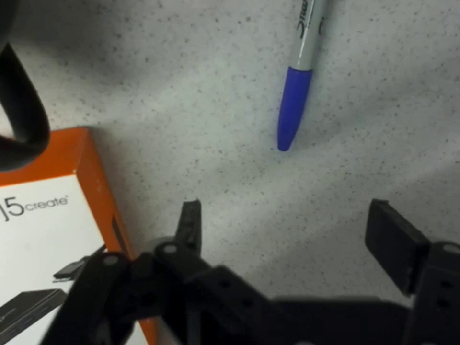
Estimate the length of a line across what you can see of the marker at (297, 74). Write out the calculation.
Actual size ≈ 1.3 cm
Edge pixels: (287, 72), (311, 77)
Size in the image = √((311 - 287)² + (77 - 72)²) = 25 px
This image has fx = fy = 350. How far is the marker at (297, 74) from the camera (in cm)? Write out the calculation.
Distance = focal length × actual size / size in the image = 350 × 1.3 / 25 = 18.2 cm
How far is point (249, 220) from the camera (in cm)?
25.5
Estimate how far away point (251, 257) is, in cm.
28.1
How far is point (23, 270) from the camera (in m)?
0.185
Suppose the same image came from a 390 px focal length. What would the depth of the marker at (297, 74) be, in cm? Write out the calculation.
Distance = focal length × actual size / size in the image = 390 × 1.3 / 25 = 20.3 cm
